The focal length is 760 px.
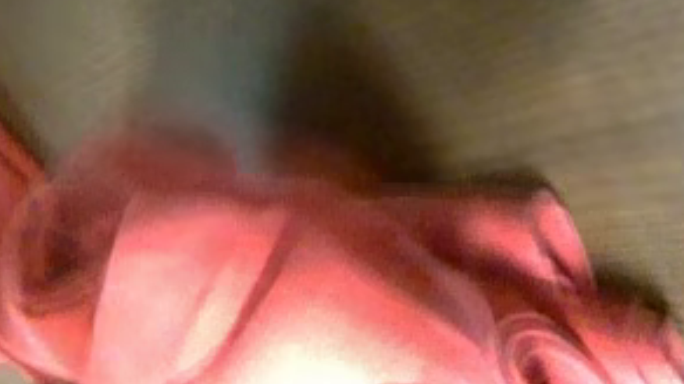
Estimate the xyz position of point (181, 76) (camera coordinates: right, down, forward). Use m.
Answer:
(-0.043, -0.031, 0.196)

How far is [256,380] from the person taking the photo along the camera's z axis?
4.99 inches

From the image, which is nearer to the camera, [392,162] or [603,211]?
[603,211]

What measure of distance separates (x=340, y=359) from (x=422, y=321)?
0.014 metres

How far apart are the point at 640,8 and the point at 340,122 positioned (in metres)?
0.068

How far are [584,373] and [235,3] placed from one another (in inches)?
4.09

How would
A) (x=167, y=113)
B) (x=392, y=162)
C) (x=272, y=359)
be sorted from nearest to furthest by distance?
1. (x=272, y=359)
2. (x=392, y=162)
3. (x=167, y=113)

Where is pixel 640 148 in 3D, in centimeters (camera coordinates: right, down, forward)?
(4.9, -0.7, 13.5)

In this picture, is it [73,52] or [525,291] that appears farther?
[73,52]

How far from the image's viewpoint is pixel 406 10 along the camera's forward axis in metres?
0.147

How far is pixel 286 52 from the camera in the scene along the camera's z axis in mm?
170

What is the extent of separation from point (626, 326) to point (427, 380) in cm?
4.1

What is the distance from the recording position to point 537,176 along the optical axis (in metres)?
0.149

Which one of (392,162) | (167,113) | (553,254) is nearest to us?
(553,254)

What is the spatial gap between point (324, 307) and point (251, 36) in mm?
76

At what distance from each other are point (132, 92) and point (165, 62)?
2.2 centimetres

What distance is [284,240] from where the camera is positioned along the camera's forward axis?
0.129m

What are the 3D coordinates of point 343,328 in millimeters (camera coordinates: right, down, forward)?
(0, 22, 123)

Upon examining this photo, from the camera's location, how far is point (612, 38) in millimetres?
127

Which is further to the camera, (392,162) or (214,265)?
(392,162)

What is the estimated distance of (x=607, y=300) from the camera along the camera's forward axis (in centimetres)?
15.0

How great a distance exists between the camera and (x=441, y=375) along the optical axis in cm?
12.3

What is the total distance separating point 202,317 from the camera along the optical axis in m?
0.128
